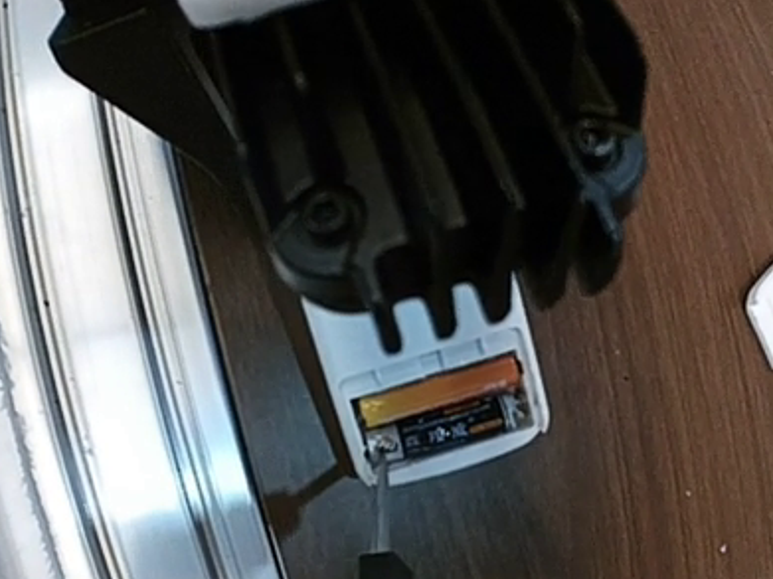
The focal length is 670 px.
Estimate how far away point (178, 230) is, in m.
0.177
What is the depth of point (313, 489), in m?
0.185
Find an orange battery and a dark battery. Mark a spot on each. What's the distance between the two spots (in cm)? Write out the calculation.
Orange battery: at (491, 378), depth ≈ 17.2 cm
Dark battery: at (461, 423), depth ≈ 17.7 cm
Gap in the image plane ≈ 1.4 cm
Depth gap = 17.7 - 17.2 = 0.5 cm
Distance = sqrt(gap in the image plane^2 + depth gap^2) = sqrt(1.4^2 + 0.5^2) = 1.5 cm
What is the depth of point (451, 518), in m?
0.194
